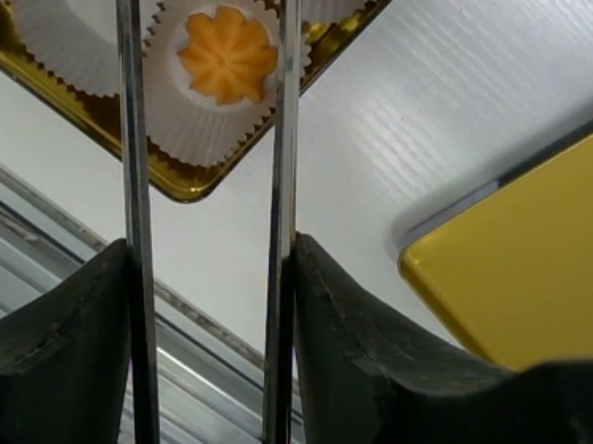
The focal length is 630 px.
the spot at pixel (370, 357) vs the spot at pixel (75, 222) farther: The spot at pixel (75, 222).
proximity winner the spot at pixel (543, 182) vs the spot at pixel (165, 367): The spot at pixel (543, 182).
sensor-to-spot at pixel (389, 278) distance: 33.6 centimetres.
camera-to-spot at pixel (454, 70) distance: 27.3 centimetres.
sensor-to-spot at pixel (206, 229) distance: 32.6 centimetres.
